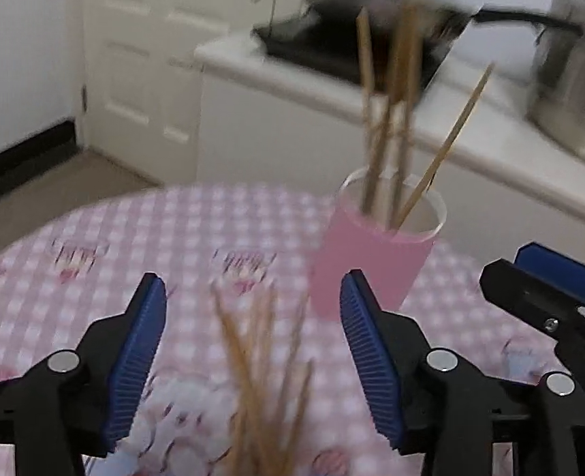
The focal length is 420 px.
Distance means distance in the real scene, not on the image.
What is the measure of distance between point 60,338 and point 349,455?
224mm

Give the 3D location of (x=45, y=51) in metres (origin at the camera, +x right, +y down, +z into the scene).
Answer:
(-0.956, -0.700, 1.317)

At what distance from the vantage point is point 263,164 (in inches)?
25.26

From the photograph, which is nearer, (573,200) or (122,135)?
(573,200)

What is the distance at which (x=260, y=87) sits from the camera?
0.571 m

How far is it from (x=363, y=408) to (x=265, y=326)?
100 mm

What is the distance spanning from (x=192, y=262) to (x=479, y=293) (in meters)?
0.280

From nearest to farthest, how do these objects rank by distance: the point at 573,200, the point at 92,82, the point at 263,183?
1. the point at 573,200
2. the point at 263,183
3. the point at 92,82

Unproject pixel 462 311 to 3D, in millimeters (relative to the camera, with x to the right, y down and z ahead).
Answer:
(160, 73, 375)

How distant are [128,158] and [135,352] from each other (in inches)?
64.88

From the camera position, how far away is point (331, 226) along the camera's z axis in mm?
317

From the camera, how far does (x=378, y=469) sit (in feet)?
0.832

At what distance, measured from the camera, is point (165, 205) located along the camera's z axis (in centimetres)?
41.7

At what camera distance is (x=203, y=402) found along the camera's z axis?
0.894 feet

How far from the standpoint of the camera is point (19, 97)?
1.314 metres

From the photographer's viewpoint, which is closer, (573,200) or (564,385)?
(564,385)

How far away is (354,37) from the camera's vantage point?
24.45 inches

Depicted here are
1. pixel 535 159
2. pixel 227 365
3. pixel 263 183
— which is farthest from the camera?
pixel 263 183

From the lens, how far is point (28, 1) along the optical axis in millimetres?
1124

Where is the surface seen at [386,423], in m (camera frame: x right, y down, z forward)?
(0.019, 0.038, 0.079)

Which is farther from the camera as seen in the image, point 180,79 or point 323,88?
point 180,79

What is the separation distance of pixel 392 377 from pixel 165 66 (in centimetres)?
137.1

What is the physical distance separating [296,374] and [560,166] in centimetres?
47.7
